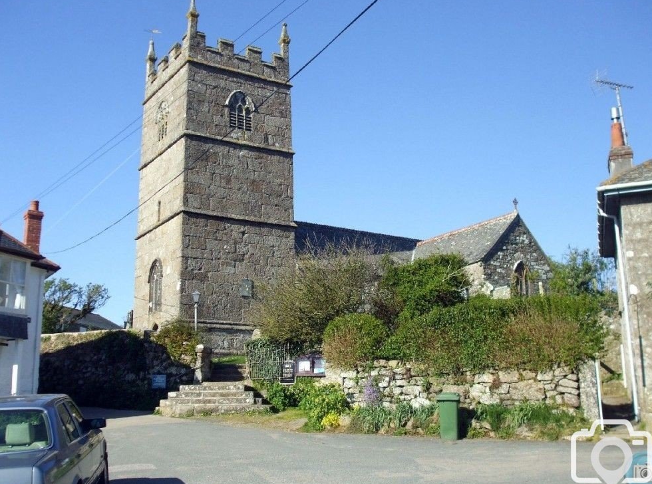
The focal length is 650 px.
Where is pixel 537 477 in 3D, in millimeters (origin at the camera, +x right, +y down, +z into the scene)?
(2975, 3322, 9132)

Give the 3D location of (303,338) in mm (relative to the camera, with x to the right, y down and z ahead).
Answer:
(-741, 3122, 20961)

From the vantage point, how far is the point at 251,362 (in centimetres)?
2164

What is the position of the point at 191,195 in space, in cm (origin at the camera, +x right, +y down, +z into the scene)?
(-589, -206, 2859)

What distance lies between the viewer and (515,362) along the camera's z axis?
1422 cm

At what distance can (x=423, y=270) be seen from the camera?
2075cm

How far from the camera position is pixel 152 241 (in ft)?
100

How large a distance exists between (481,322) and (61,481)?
1092cm

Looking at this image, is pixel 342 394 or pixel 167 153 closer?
pixel 342 394

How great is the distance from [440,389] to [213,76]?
2053cm

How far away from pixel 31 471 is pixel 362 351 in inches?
436

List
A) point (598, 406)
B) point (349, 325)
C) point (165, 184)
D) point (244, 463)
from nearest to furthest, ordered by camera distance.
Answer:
point (244, 463) → point (598, 406) → point (349, 325) → point (165, 184)

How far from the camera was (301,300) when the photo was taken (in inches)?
822

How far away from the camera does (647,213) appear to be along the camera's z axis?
14.1m

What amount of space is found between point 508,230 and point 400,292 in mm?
11524

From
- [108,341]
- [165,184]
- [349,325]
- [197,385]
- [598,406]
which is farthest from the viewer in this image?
[165,184]

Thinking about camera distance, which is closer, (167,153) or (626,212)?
(626,212)

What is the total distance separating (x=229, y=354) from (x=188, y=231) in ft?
18.2

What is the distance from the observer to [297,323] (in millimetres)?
20885

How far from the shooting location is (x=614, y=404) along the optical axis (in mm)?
18216

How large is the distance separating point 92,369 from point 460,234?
18.8 m

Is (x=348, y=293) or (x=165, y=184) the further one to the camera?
(x=165, y=184)

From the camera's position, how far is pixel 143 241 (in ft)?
103
